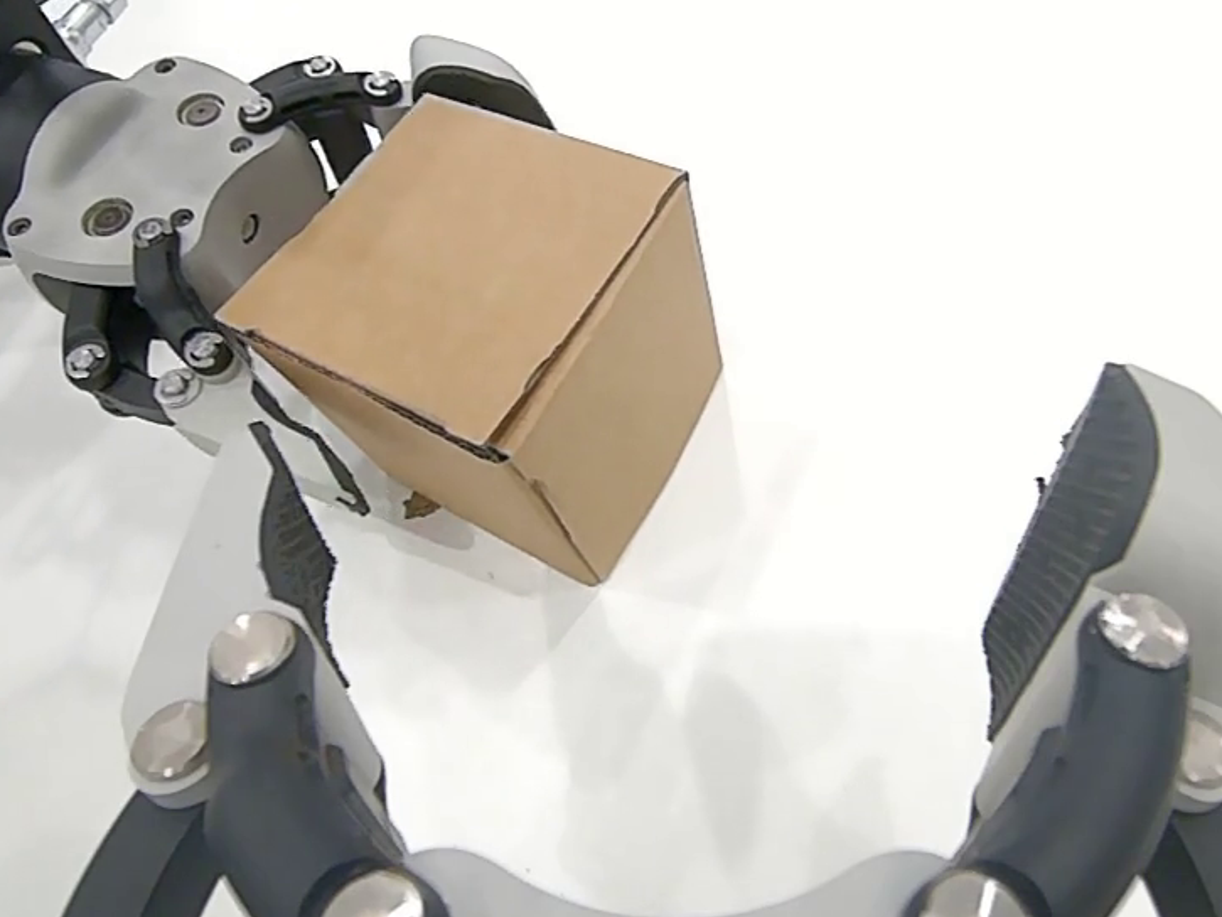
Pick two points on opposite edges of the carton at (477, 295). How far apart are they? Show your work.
True size ≈ 11.1 cm
Endpoints: (322, 211), (700, 417)
Size in the image = √((700 − 322)² + (417 − 211)²) = 430 px
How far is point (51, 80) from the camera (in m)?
0.214
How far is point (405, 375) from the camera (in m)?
0.170
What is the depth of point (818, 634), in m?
0.213
